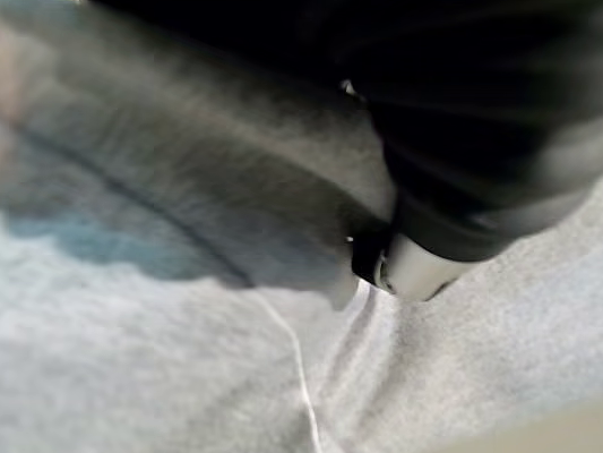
Which is further into the scene, the point at 562,34 or the point at 335,114? -> The point at 335,114, by depth.
Depth to the point at 14,325, please. Answer in millimeters. -> Maybe 96 millimetres.
Estimate depth: the point at 295,162. Answer in millimeters. -> About 91 millimetres from the camera.
